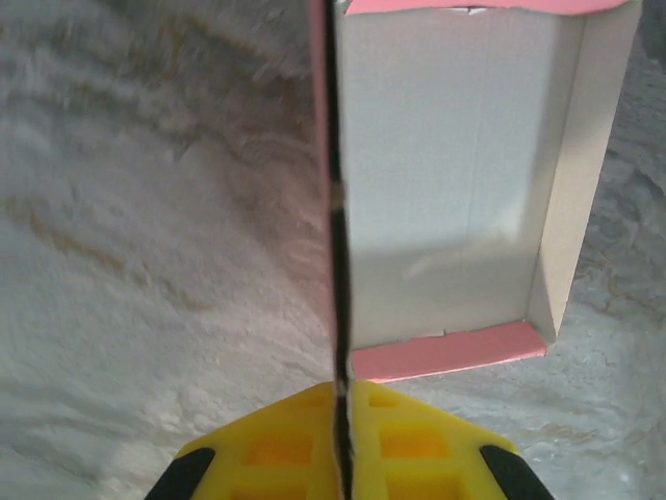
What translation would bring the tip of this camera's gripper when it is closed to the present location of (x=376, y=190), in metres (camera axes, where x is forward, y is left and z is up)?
(0.132, -0.020, 0.068)

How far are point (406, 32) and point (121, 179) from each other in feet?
0.535

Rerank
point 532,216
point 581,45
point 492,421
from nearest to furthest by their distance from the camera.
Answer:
point 581,45
point 532,216
point 492,421

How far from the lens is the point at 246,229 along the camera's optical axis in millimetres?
231

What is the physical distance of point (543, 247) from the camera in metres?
0.253

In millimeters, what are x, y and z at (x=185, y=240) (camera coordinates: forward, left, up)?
(227, 85, 6)

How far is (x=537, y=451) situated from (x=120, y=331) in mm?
324

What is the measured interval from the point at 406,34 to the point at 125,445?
0.974ft

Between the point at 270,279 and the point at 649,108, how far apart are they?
0.833ft

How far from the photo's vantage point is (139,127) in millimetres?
205

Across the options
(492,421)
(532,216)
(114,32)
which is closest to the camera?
(114,32)

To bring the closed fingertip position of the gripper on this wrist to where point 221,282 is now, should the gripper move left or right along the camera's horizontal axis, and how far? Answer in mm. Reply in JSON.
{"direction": "left", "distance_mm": 70}

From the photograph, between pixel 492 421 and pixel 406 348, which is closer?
pixel 406 348

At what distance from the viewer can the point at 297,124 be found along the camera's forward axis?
21.7 centimetres

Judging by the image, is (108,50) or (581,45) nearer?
(108,50)

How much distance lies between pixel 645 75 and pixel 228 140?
0.809ft

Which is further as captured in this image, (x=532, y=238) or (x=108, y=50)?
(x=532, y=238)

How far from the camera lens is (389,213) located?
0.231 metres

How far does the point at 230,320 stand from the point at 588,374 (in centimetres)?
27.0

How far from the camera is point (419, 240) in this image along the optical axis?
0.241 m

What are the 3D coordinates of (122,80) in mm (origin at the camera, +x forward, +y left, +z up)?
(197, 105, 83)

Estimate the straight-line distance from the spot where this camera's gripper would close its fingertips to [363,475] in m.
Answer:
0.036

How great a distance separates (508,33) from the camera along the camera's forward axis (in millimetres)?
207

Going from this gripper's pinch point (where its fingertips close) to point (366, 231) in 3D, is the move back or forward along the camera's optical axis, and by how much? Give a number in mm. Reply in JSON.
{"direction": "forward", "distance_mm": 140}

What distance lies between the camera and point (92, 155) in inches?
8.11

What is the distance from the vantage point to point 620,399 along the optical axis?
0.324 meters

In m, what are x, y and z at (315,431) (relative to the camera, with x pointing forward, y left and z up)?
(0.070, 0.004, -0.031)
